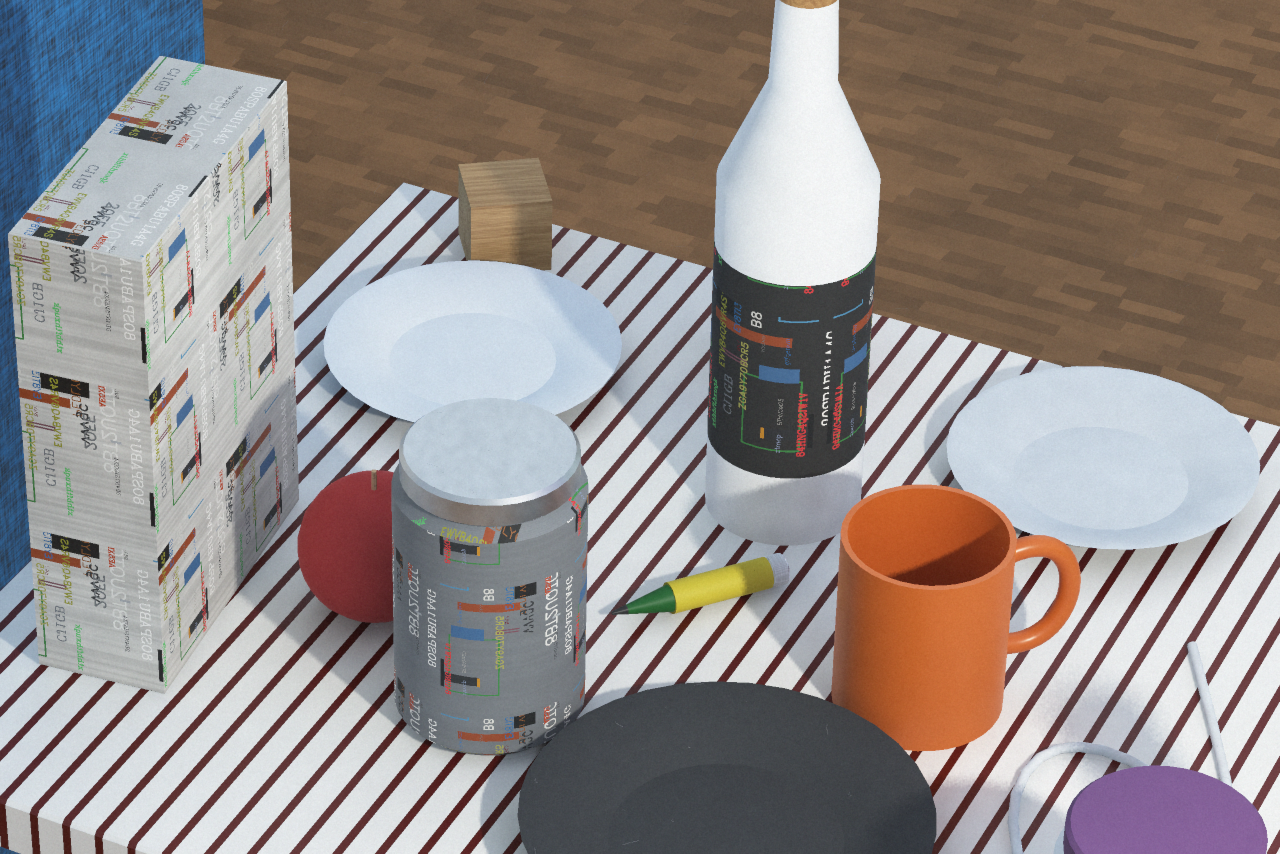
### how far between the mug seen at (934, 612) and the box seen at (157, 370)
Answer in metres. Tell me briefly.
Somewhere around 0.36 meters.

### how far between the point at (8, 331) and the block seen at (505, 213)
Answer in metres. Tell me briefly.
Somewhere around 0.26 meters.

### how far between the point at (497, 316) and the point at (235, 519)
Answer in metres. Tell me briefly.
Somewhere around 0.26 meters.

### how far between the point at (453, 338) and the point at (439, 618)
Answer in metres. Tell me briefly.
Somewhere around 0.34 meters.

